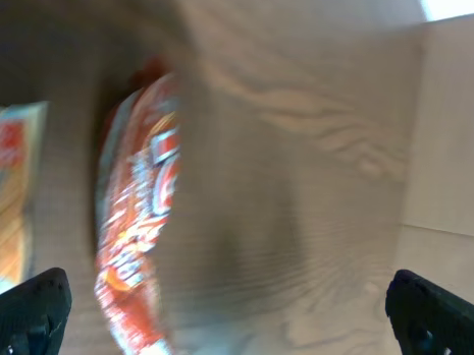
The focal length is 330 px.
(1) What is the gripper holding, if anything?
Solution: The gripper doesn't appear to be holding anything, as its two black tips are wide apart with only the brown surface visible between them and a shiny item lying there.
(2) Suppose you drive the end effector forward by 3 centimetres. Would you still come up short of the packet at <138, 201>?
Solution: Yes.
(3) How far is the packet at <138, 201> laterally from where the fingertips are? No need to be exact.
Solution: From here, 4 centimetres to the left.
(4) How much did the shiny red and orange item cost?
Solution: The photo can't tell us what the shiny red and orange item cost.
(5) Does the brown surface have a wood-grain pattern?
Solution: Yes, the brown surface shows a wavy wood-grain pattern.
